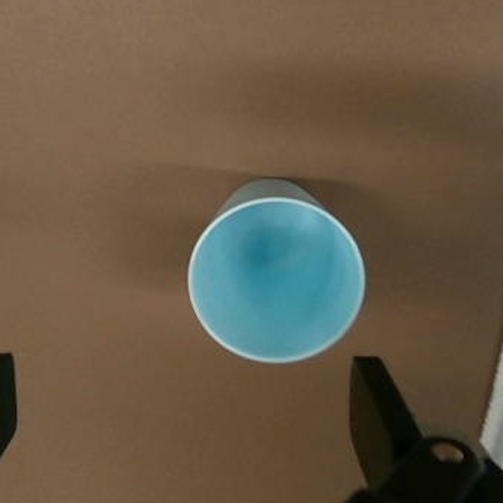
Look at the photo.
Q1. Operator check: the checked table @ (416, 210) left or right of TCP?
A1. no checked table in view

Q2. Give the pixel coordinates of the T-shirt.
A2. can't see any T-shirt

Q3. Is the cup @ (276, 270) at a distance of less than 10 inches from the tips of the gripper fingers? (yes/no)
A3. yes

